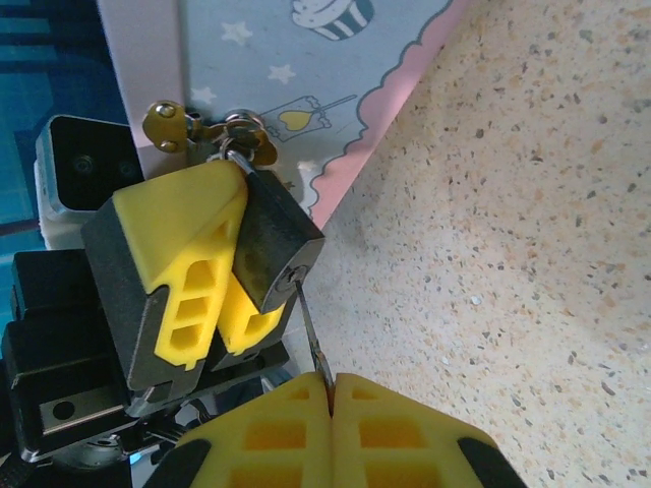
Estimate depth: pixel <366, 187>. -> 8.6 inches.
How far is pixel <25, 128> from where the picture was taken? -> 24.5 inches.
So how far away from us is pixel <451, 157> in this picture? -> 6.0 inches.
Pixel <202, 144> nearer to the lens than pixel <308, 35>? Answer yes or no. -> No.
distance from pixel <451, 157> to pixel <202, 144>? -> 3.6 inches.
I'm wondering how far pixel <308, 35> is from pixel <193, 112>. -> 1.6 inches.
Compute the depth of pixel <630, 296> in camera coordinates. -> 4.0 inches.
